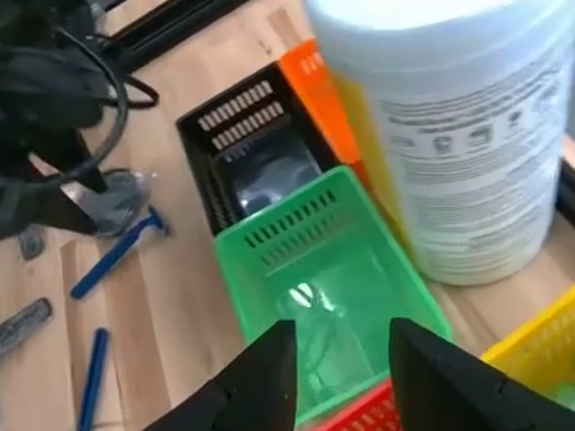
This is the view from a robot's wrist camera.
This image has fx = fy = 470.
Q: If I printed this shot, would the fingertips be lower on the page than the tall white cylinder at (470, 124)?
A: yes
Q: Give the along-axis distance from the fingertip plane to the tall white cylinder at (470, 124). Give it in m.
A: 0.101 meters
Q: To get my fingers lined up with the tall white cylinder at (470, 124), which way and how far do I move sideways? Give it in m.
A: 0.056 meters to the right
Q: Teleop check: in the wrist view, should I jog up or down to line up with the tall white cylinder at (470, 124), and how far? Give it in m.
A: 0.038 meters up
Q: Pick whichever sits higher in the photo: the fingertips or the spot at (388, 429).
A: the fingertips
